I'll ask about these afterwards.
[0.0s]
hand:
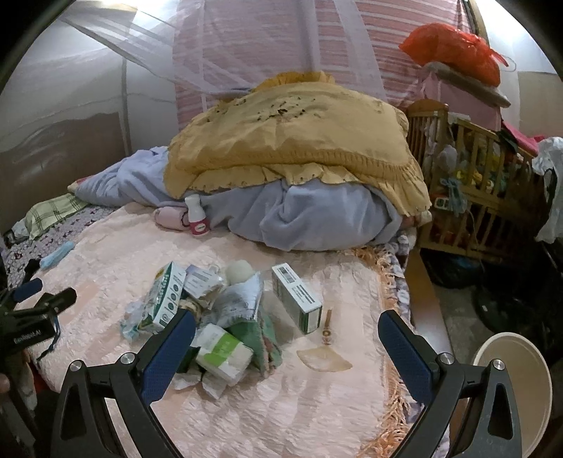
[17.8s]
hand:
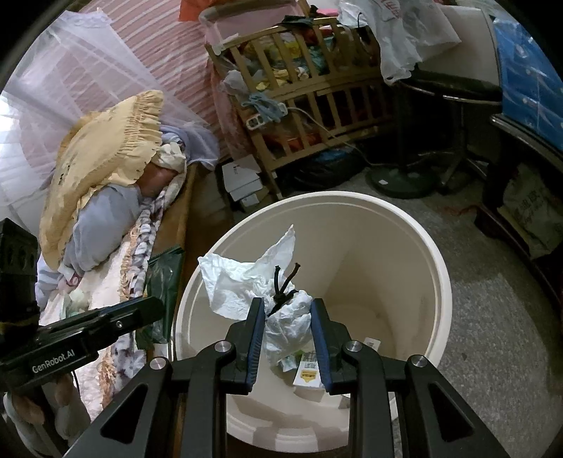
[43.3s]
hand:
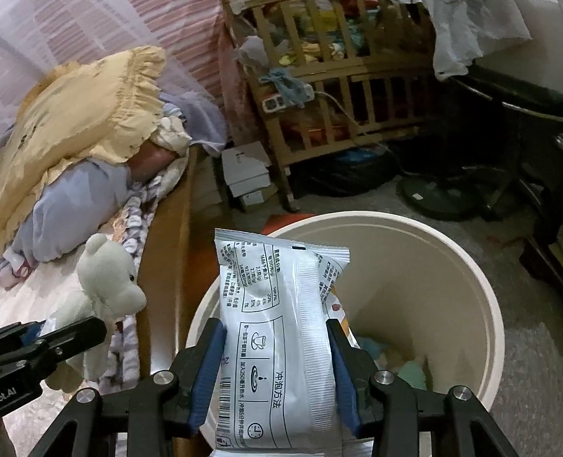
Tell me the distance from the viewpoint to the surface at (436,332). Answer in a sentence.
The distance from the camera to the surface at (436,332) comes out to 10.3 in.
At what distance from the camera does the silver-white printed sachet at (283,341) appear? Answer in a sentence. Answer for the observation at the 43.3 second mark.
Relative to the camera, the silver-white printed sachet at (283,341) sits at a depth of 4.1 in.
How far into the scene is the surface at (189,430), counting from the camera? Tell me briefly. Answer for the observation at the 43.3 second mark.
The scene depth at the surface at (189,430) is 2.2 in.
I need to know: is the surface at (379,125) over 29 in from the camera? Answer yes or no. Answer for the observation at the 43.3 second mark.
Yes.
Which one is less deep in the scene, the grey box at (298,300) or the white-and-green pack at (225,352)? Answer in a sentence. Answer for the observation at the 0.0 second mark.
Of the white-and-green pack at (225,352) and the grey box at (298,300), the one nearer the lens is the white-and-green pack.
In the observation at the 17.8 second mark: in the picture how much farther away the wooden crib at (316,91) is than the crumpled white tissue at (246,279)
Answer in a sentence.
Relative to the crumpled white tissue at (246,279), the wooden crib at (316,91) is further back by 23.8 in.
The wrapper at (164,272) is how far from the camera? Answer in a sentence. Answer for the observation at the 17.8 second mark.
The distance from the camera to the wrapper at (164,272) comes out to 6.0 in.
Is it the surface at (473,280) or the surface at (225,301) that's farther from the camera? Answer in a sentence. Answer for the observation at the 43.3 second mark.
Looking at the surface at (473,280) and the surface at (225,301), the one further back is the surface at (473,280).
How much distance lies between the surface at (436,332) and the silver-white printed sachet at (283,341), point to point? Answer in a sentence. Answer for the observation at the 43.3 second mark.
Taking depth into account, the surface at (436,332) and the silver-white printed sachet at (283,341) are 9.9 in apart.
